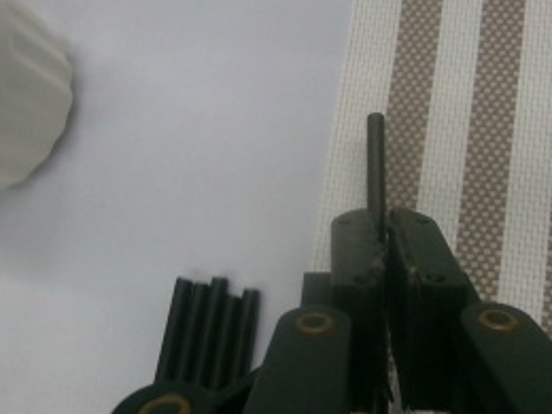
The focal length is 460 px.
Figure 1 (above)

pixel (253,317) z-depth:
122 mm
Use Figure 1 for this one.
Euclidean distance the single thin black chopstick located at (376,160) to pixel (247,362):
62 mm
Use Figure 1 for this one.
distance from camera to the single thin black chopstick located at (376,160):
120 mm
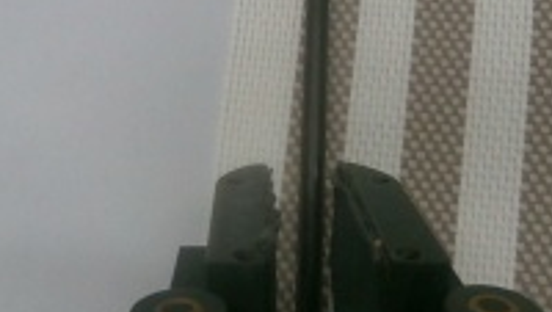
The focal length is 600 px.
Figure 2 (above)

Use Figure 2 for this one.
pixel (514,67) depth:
119 mm
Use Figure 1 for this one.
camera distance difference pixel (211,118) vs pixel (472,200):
23 mm
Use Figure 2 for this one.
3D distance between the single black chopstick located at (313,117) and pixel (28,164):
61 mm
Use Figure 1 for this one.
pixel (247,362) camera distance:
120 mm
